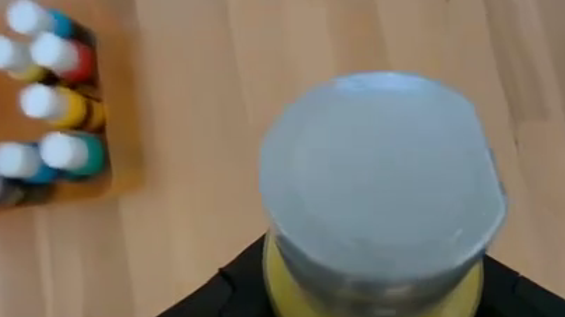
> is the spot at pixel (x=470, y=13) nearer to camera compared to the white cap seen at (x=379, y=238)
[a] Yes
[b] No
b
